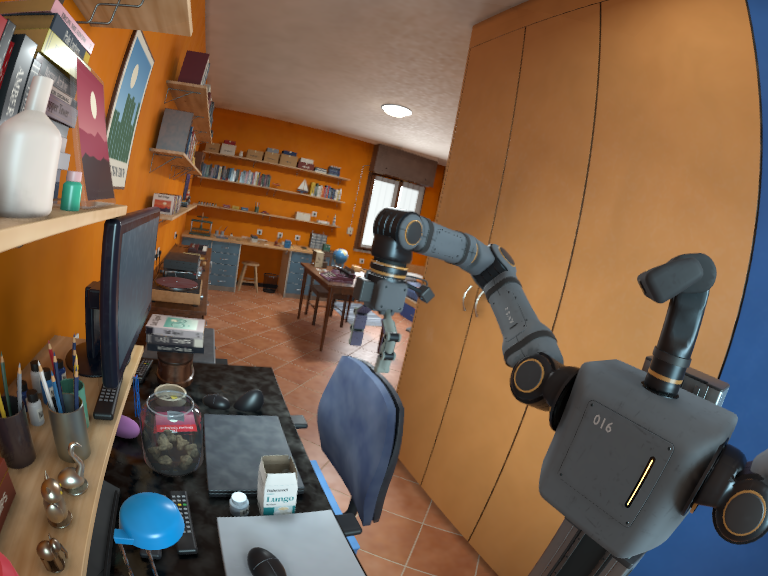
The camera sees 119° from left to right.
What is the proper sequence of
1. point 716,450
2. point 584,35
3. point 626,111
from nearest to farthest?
point 716,450 < point 626,111 < point 584,35

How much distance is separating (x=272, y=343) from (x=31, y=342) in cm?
320.8

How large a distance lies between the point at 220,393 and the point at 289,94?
4073mm

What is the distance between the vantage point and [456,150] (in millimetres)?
1997

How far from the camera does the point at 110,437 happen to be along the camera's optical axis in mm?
520

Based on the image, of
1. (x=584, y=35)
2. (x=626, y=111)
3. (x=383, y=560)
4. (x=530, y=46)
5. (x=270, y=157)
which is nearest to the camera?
(x=626, y=111)

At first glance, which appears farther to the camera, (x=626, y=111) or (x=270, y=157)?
(x=270, y=157)

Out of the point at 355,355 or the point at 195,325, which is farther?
the point at 355,355

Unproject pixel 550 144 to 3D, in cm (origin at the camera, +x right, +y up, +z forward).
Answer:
(70.9, 61.1, 139.2)

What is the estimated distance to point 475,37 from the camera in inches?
74.08

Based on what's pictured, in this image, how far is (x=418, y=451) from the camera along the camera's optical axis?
2012mm

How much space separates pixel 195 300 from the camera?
208.5 cm

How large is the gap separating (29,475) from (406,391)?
6.627 feet

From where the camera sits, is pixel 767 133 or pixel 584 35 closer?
pixel 767 133

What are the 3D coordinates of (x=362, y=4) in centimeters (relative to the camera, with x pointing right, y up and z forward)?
(-13.8, 181.7, 189.4)

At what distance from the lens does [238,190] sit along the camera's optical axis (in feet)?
18.346

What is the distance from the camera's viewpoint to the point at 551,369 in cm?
58.5

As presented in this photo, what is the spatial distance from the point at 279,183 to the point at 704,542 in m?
6.205

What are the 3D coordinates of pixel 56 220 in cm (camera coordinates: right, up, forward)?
(-33.5, 6.9, 27.1)

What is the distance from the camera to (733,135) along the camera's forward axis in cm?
69.6

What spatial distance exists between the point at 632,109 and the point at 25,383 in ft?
6.208

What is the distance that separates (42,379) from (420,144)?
5.956 m

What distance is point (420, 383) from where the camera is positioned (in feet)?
6.838
